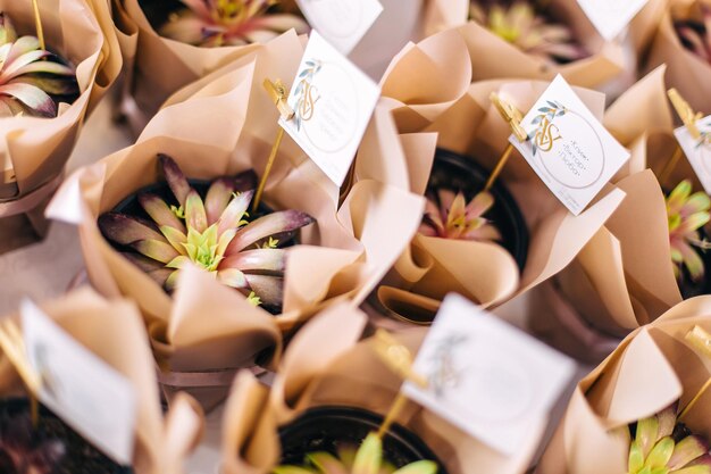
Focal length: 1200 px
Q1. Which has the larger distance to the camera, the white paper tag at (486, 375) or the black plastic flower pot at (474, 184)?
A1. The black plastic flower pot, I'd say.

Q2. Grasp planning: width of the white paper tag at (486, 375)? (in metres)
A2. I'd say 0.050 metres.

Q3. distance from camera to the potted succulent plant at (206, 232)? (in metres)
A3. Somewhere near 0.512 metres.

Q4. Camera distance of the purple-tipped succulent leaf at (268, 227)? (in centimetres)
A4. Estimated at 52.1 centimetres.

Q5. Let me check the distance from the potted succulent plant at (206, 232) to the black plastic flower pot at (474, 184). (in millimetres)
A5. The distance is about 143 millimetres.

